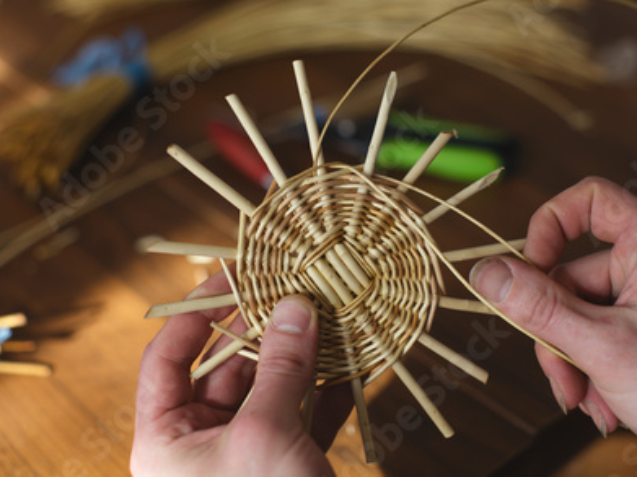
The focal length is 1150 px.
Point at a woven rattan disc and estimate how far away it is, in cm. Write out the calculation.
Pixel: (342, 266)
Edge pixels: (276, 191), (411, 345)
Span in the image = √((411 − 276)² + (345 − 191)²) = 205 px
Physical span ≈ 11.2 cm
Depth = focal length × physical span / span in the image = 1150 × 11.2 / 205 = 62.8 cm
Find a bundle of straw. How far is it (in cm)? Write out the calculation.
Pixel: (303, 31)
Edge pixels: (10, 119), (557, 17)
Span in the image = √((557 − 10)² + (119 − 17)²) = 556 px
Physical span ≈ 44.7 cm
Depth = focal length × physical span / span in the image = 1150 × 44.7 / 556 = 92.5 cm
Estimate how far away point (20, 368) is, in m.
0.707
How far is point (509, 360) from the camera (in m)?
0.705
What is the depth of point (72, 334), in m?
0.726
